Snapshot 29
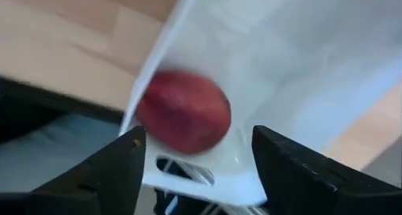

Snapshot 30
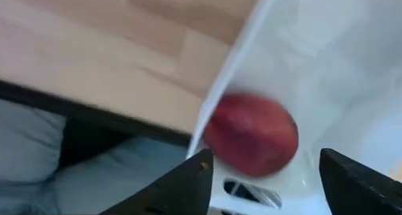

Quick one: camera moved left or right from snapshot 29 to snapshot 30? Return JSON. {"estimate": "left"}
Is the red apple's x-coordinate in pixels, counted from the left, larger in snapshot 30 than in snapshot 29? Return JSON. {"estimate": "yes"}
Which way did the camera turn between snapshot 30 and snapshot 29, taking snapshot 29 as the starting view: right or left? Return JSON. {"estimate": "left"}
